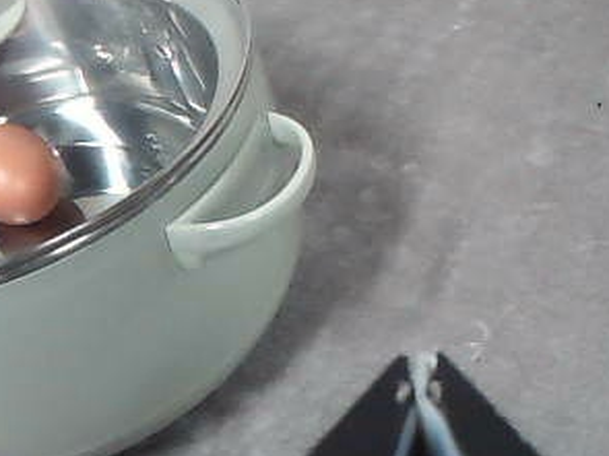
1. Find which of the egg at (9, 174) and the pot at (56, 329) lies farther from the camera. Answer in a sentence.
The farther one is the egg.
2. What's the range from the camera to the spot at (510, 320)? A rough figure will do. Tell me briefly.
Maybe 44cm.
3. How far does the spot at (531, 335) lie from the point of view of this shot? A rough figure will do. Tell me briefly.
Somewhere near 43cm.
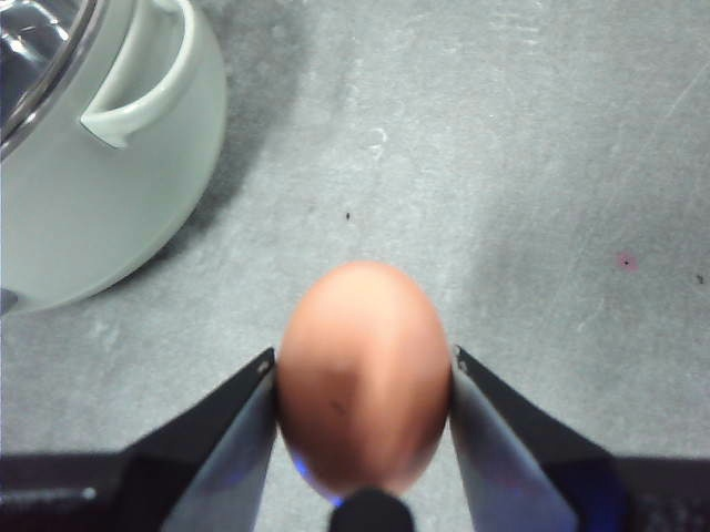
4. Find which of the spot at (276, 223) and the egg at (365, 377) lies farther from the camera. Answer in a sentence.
The farther one is the spot at (276, 223).
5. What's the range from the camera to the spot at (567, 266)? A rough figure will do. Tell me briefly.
Maybe 28cm.
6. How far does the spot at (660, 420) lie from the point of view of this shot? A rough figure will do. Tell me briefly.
Somewhere near 25cm.
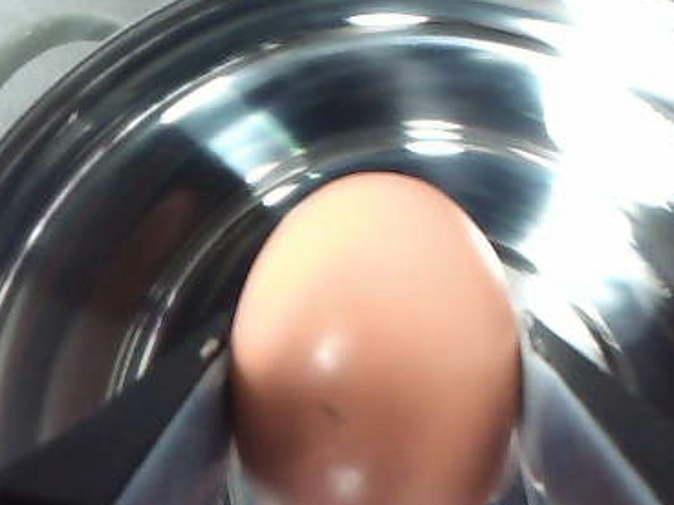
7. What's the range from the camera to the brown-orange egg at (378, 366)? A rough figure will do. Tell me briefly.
Maybe 11cm.
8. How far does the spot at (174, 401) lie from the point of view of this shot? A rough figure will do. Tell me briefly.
Somewhere near 10cm.
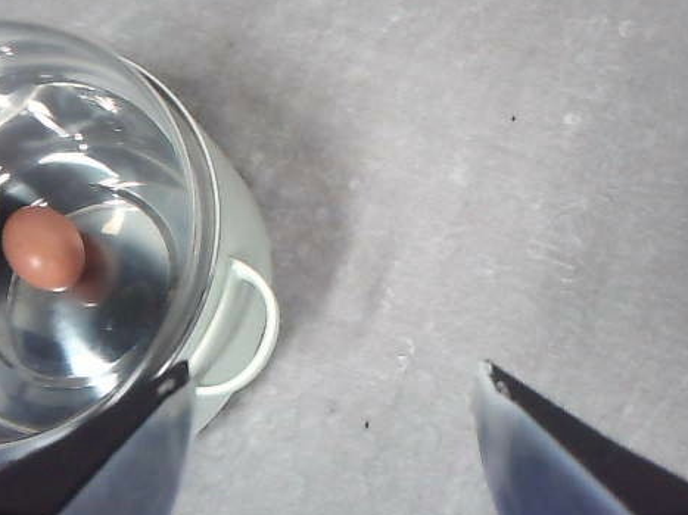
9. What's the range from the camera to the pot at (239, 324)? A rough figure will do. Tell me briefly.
Maybe 34cm.
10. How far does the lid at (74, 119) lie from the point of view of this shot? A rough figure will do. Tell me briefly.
Somewhere near 38cm.
